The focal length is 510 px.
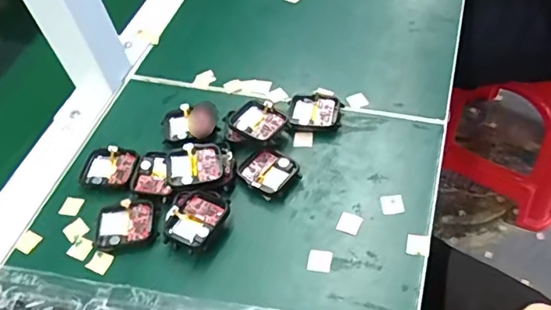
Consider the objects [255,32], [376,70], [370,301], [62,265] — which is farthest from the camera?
[255,32]

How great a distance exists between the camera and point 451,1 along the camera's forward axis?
0.52 metres

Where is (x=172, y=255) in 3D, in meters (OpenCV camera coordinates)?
(-0.074, 0.073, 0.374)

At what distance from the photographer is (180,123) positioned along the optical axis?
443 mm

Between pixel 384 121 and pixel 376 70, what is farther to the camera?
pixel 376 70

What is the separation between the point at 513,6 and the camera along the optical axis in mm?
856

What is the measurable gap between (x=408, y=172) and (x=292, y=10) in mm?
237

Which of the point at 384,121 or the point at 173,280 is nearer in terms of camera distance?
the point at 173,280

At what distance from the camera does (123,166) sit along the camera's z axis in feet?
1.39

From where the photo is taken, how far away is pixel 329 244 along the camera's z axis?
1.188 feet

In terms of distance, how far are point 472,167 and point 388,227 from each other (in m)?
0.87

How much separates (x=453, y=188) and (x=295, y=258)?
99.9cm

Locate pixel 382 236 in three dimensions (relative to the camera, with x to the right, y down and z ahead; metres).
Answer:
(0.077, 0.059, 0.362)

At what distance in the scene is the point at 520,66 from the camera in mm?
926

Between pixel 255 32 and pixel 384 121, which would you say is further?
pixel 255 32

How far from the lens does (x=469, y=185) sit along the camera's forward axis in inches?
49.52

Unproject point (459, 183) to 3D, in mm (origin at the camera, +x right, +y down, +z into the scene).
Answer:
(466, 72, 1262)

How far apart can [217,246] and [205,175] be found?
0.06m

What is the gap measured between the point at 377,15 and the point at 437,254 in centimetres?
28.1

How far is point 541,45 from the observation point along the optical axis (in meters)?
0.89

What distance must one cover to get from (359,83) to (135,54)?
22.3cm

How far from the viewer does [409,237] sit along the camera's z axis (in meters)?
0.36

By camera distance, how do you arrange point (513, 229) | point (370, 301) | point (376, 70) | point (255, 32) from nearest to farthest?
point (370, 301) → point (376, 70) → point (255, 32) → point (513, 229)
